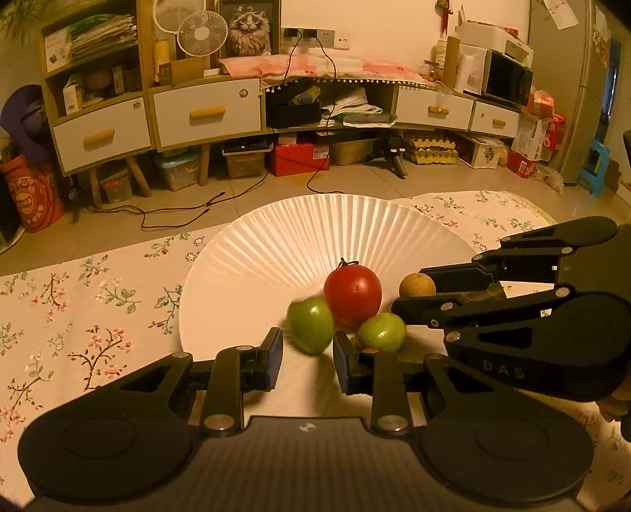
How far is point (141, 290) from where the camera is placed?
0.213 m

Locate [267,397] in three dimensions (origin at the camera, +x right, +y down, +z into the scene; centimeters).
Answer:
(-1.9, 6.4, 13.6)

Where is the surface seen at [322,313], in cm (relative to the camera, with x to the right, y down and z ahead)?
(0.9, 2.6, 17.1)

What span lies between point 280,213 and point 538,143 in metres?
1.850

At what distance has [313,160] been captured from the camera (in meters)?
1.096

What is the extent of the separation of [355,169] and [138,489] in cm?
125.1

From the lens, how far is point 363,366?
106 mm

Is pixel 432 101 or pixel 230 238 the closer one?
pixel 230 238

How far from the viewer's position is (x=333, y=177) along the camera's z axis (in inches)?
43.57

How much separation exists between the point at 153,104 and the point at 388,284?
3.111ft

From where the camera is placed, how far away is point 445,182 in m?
1.159

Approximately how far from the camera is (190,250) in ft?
0.819

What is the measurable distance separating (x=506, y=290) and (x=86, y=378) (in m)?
0.350

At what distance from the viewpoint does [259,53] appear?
3.113 ft

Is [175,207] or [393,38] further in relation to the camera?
[393,38]

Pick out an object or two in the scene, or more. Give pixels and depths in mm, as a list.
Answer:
- white plate [276, 244]: 223 mm
- red tomato [352, 294]: 181 mm
- green fruit [310, 330]: 170 mm

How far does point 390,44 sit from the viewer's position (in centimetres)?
105.8

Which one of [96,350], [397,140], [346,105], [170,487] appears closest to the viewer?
[170,487]
